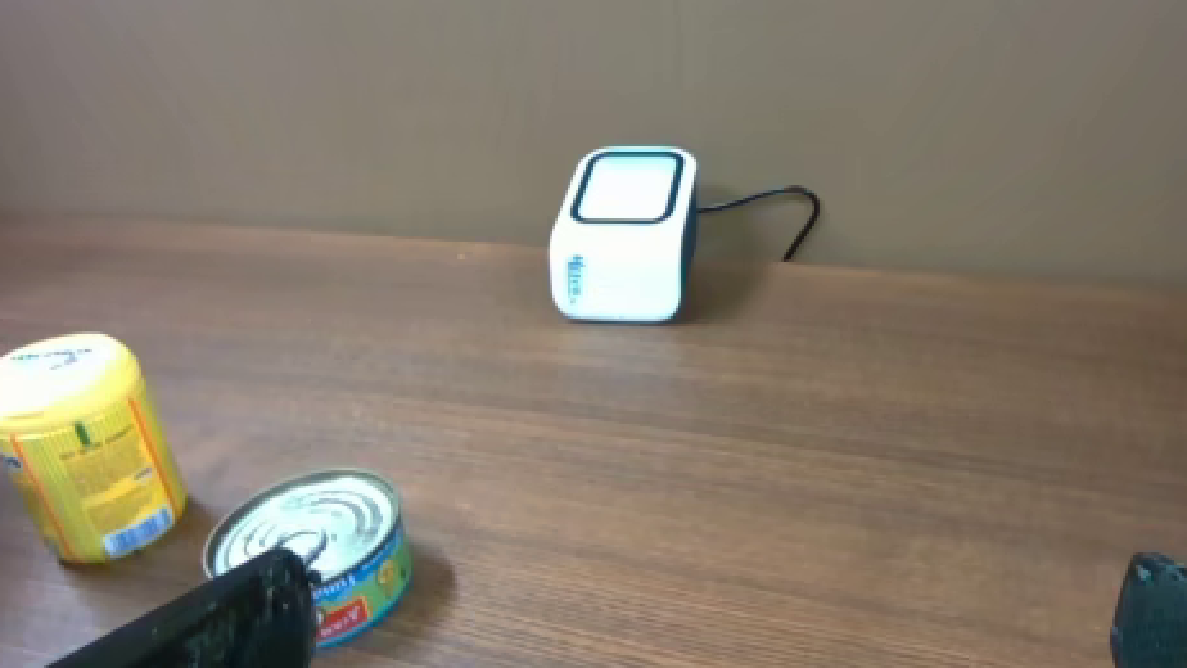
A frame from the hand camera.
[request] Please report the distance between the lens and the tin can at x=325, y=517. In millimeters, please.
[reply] Looks like 340 millimeters.
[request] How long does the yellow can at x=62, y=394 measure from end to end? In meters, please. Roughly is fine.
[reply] That's around 0.10 meters.
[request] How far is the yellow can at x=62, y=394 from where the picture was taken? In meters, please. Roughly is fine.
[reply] Close to 0.34 meters.
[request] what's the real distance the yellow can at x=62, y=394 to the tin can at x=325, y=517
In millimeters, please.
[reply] Approximately 118 millimeters.
